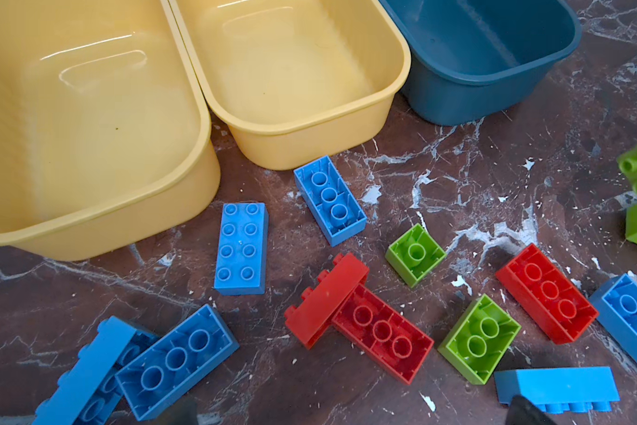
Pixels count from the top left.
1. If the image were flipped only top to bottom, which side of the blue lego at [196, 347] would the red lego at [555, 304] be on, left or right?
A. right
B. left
A
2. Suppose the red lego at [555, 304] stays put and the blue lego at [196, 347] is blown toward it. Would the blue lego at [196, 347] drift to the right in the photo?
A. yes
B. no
A
